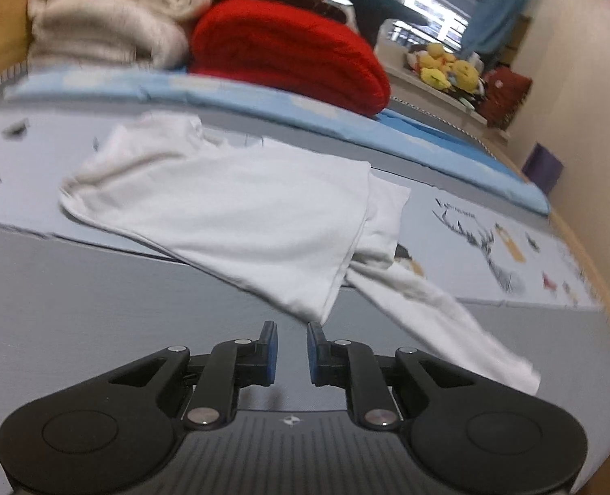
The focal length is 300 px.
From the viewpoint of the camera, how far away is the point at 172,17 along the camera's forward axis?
0.560m

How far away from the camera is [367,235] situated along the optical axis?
35.1 cm

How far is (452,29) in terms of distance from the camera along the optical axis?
1.608m

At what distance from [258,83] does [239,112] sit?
20.3cm

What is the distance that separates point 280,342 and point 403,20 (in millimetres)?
988

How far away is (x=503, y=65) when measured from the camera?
1.482 meters

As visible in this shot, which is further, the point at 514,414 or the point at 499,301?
the point at 499,301

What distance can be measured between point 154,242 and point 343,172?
0.302m

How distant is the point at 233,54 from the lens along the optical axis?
647mm

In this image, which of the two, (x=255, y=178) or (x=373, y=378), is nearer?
(x=373, y=378)

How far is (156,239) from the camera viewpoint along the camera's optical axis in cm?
28.7

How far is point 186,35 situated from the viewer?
615 mm

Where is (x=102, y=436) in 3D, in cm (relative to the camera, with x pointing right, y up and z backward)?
(-4.1, -3.9, -4.2)

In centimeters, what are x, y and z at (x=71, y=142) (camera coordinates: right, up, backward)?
(-37.2, 17.4, -35.6)

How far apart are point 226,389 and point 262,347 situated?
3.5cm

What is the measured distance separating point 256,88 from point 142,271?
59.0cm

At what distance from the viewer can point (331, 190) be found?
0.387 meters

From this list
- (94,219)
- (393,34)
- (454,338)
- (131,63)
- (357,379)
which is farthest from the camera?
(393,34)

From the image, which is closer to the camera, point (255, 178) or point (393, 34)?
point (255, 178)

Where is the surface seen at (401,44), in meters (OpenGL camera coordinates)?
(0.718, 1.491, -1.761)

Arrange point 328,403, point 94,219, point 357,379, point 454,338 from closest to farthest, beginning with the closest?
1. point 357,379
2. point 328,403
3. point 94,219
4. point 454,338

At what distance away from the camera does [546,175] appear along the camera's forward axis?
115.3cm

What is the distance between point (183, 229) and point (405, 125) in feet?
2.957
